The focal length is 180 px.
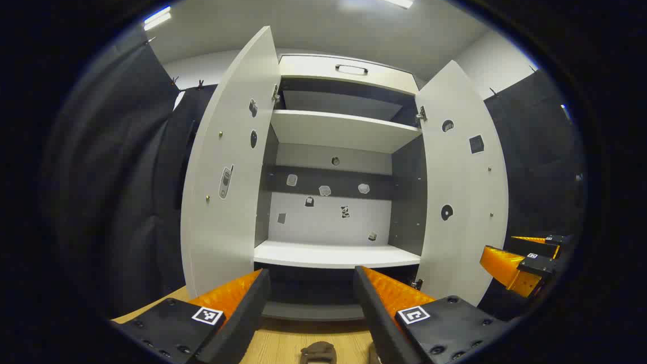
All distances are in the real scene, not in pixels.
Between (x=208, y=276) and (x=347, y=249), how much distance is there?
52.7cm

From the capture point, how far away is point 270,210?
0.763 meters

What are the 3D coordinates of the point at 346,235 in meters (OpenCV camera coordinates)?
(0.105, 0.271, 0.781)

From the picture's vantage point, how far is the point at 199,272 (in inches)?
6.93

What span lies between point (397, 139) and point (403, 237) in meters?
0.437

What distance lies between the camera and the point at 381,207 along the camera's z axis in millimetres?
807

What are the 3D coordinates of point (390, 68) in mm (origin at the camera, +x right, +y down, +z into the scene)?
(307, -571, 612)

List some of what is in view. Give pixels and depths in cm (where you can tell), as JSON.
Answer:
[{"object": "wooden floor", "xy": [278, 349]}, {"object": "shelf", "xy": [338, 254], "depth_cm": 54.1}, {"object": "shoe cabinet", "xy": [335, 208], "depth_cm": 79.0}]

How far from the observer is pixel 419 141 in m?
0.582

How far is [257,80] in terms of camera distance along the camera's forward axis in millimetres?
355

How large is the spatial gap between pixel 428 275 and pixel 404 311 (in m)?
0.480

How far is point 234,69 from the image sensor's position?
228 mm

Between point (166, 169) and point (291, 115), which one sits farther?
point (166, 169)

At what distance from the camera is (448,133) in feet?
1.336

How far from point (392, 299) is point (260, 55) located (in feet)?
1.775

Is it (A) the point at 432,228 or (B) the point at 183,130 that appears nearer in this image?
(A) the point at 432,228

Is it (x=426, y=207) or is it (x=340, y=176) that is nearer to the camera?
(x=426, y=207)

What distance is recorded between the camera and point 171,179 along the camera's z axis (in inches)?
33.52
